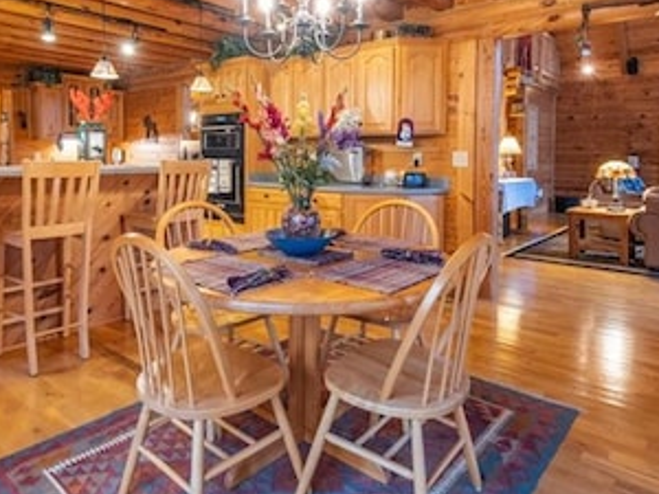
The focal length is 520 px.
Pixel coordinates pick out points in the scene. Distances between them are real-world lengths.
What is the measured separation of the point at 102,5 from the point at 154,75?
2.69 meters

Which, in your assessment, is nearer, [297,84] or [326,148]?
[326,148]

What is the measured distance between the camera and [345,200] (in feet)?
14.4

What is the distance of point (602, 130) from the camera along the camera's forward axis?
31.0 ft

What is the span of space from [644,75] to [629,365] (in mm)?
7522

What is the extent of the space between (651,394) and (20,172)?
11.4 ft

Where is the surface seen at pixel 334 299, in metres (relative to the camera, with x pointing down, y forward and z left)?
(0.14, 1.56, -0.01)

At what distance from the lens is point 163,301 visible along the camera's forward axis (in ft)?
4.78

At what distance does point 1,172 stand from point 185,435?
177 centimetres

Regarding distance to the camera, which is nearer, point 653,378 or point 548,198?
point 653,378

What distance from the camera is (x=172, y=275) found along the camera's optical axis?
1.49 m

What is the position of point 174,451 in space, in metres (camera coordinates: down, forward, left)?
(0.78, 2.12, 0.62)

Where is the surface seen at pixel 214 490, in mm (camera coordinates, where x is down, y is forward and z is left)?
(829, 1924, 419)

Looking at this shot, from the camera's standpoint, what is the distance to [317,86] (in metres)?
4.66

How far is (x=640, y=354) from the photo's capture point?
329 centimetres

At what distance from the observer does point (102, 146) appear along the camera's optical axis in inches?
146

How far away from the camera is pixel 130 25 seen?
482 cm

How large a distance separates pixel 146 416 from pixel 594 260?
541 cm

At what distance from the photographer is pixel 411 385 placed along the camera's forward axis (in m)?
1.77

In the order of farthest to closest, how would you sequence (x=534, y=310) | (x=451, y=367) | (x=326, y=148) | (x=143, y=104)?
1. (x=143, y=104)
2. (x=534, y=310)
3. (x=326, y=148)
4. (x=451, y=367)

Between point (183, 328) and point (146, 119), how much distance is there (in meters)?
6.38

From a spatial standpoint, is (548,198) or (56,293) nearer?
(56,293)

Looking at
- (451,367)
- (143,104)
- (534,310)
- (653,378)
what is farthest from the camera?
(143,104)
